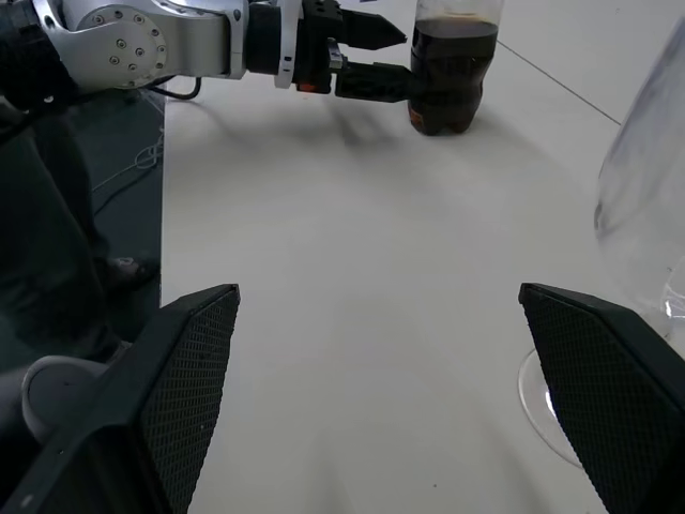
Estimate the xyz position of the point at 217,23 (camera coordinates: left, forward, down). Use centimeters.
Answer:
(8.4, 29.5, -16.6)

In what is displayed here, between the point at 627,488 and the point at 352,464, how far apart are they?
5.83 inches

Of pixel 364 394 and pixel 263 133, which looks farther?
pixel 263 133

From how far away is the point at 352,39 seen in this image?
0.34m

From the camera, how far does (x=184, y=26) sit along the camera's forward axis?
0.944 feet

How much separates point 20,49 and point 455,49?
0.959 ft

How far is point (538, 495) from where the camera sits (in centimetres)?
18.2

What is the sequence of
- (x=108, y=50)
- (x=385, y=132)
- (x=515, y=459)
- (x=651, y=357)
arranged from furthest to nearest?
(x=385, y=132) > (x=108, y=50) > (x=515, y=459) > (x=651, y=357)

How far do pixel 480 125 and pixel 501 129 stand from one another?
19mm

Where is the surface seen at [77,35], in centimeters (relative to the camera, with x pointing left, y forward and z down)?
(16.9, 27.1, -14.4)

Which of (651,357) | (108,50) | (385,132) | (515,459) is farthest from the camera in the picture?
(385,132)

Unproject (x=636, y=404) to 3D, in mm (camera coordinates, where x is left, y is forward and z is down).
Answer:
(-45, 64, 22)

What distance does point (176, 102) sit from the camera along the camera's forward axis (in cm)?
44.3

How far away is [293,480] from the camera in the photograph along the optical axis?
0.19 m

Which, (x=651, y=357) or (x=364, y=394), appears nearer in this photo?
(x=651, y=357)

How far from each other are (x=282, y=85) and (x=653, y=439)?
32.0cm

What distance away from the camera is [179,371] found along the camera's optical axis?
6.8 cm

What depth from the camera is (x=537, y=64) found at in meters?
0.45

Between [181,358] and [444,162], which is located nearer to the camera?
[181,358]

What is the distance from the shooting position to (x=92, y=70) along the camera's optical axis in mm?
286

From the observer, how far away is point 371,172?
0.35m

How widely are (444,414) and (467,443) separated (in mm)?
16

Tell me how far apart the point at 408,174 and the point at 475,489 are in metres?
0.24
